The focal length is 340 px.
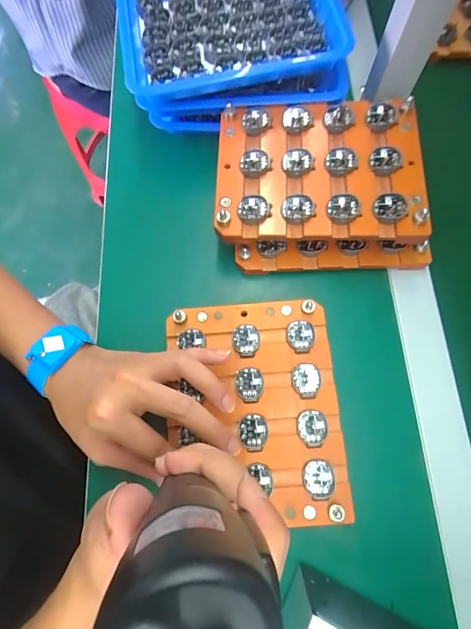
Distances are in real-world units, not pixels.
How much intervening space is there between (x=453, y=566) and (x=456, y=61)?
55.5cm

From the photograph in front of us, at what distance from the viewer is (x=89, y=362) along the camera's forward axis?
0.284 m

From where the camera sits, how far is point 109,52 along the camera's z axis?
2.088 ft

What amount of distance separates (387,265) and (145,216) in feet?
1.329

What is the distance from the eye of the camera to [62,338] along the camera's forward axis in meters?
0.289

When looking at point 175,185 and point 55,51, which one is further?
point 55,51

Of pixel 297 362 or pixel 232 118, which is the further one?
pixel 232 118

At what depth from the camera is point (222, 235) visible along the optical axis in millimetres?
309

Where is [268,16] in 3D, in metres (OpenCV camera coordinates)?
(0.034, -0.306, 0.352)

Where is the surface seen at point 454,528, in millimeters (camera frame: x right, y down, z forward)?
(186, 181, 291)

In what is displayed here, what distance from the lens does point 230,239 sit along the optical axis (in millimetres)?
311

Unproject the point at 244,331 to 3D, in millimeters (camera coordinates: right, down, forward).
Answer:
(8, 15, 313)

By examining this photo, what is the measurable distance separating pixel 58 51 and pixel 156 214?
41.6cm

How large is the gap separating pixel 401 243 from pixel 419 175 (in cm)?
6.5

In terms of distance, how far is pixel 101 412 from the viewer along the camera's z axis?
23.3 cm

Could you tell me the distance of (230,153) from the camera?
1.082 feet

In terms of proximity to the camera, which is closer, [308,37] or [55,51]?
[308,37]

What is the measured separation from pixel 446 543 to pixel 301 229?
29.0cm

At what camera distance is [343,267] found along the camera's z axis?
0.335m

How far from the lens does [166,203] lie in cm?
54.0

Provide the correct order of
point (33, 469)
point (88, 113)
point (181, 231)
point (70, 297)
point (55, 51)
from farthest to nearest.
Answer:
point (88, 113) > point (55, 51) > point (181, 231) > point (70, 297) > point (33, 469)

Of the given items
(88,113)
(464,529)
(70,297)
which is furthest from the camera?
(88,113)

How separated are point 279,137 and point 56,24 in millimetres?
579
